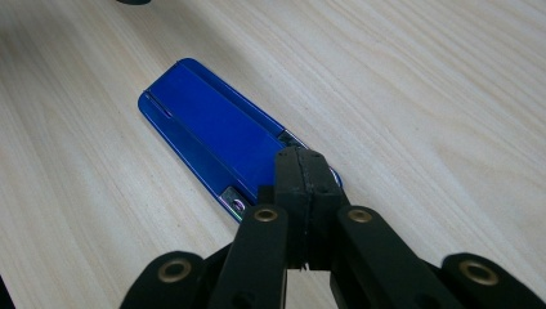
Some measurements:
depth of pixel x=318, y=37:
19.2 centimetres
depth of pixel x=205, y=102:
16.6 centimetres
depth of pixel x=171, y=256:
6.1 centimetres
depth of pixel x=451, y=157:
16.3 centimetres
